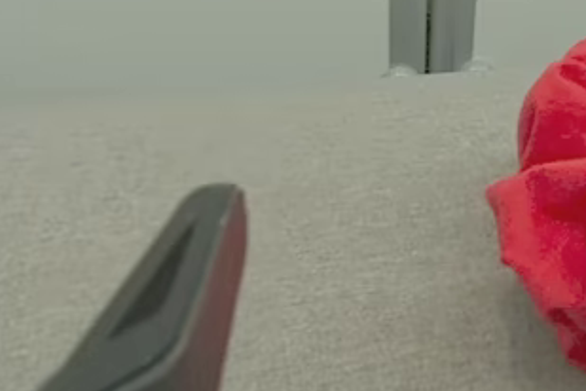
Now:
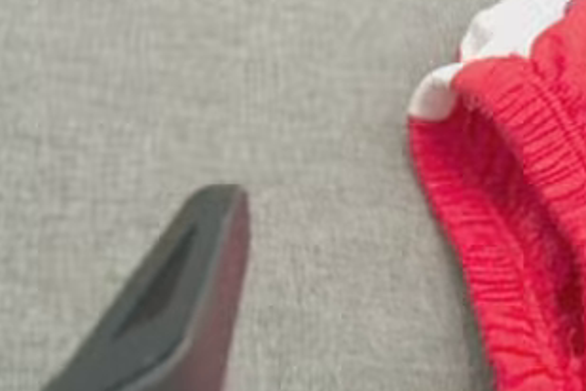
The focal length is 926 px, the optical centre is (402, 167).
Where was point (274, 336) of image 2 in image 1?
out of view
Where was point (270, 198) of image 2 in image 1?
out of view
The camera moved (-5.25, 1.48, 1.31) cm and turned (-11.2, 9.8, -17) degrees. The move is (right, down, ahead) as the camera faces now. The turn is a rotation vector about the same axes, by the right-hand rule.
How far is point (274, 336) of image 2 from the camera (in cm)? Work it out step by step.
Match in image 1: out of view, so can't triangulate
Depth by eye ≈ 20.1 cm
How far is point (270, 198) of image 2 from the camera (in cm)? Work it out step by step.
Match in image 1: out of view, so can't triangulate
Depth by eye ≈ 22.8 cm
